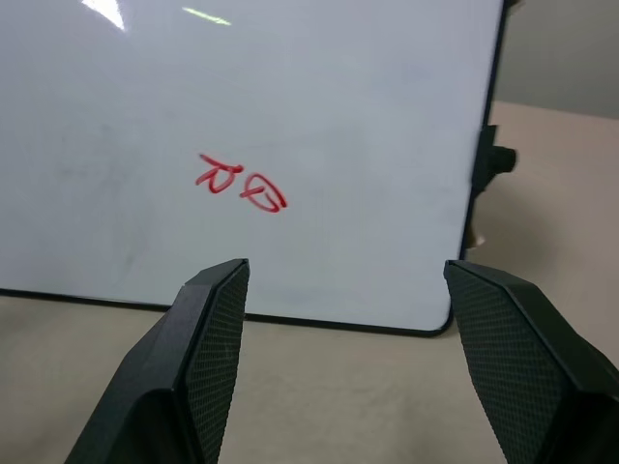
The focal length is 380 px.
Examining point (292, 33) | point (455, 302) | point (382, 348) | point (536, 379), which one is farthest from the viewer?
point (382, 348)

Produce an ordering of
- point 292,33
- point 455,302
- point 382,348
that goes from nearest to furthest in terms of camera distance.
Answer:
point 455,302 < point 292,33 < point 382,348

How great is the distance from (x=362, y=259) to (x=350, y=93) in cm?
9.1

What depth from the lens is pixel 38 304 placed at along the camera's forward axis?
233mm

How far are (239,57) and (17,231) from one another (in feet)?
0.544

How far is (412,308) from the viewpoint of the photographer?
22.4cm

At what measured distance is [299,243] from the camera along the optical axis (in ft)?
0.714

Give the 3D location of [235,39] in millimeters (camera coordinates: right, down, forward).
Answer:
(-35, -98, 194)

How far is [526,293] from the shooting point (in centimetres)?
7.4

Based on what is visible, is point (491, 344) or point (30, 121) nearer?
point (491, 344)

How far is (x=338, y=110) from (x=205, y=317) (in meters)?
0.156

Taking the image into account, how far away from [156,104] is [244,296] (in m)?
0.149

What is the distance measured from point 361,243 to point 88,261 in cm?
16.2

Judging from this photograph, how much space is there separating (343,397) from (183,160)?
0.500ft

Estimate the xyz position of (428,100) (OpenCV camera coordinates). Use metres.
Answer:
(0.064, -0.068, 0.197)

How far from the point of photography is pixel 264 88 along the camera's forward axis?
199mm

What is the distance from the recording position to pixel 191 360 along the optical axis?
61 mm

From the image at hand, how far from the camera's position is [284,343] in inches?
8.63

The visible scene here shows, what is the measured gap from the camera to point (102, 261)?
22.6 centimetres

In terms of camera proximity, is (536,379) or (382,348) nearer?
(536,379)

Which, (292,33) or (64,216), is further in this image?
(64,216)

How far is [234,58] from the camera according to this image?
19.6cm

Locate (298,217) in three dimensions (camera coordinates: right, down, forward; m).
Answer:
(-0.004, -0.008, 0.214)
